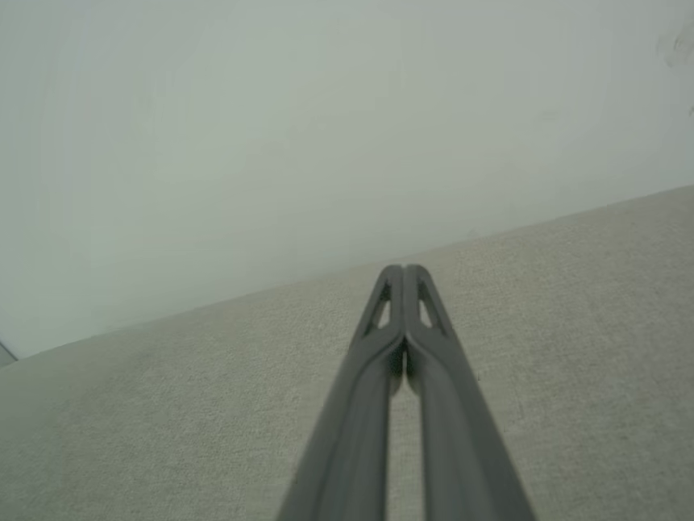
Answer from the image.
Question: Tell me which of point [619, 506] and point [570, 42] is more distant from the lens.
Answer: point [570, 42]

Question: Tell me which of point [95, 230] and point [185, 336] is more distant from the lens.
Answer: point [95, 230]

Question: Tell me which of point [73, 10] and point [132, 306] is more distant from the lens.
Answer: point [132, 306]

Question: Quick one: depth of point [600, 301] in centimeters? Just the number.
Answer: 26.4

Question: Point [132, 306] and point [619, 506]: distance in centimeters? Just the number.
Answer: 84.9

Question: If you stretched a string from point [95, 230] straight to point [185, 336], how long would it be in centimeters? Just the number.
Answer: 40.5

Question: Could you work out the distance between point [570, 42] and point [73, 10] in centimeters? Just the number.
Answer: 66.0

